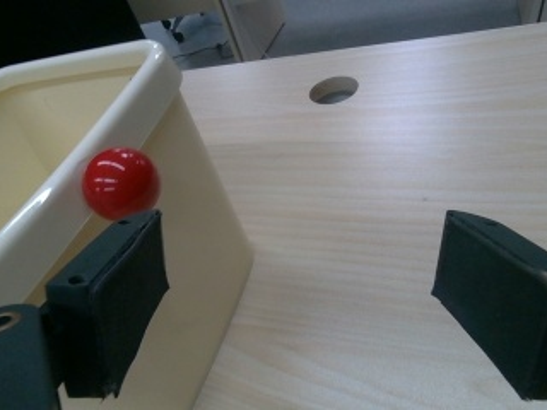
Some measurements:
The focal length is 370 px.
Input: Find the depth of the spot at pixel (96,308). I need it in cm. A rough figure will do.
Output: approx. 6 centimetres
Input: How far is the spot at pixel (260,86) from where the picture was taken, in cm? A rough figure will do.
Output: approx. 43 centimetres
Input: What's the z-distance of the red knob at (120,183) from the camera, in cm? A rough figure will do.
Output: approx. 12 centimetres
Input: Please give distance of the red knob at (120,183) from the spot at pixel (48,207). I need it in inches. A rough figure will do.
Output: approx. 1 inch
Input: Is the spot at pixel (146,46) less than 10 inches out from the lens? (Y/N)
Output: Y
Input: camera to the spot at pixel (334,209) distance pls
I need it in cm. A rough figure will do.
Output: approx. 27 centimetres
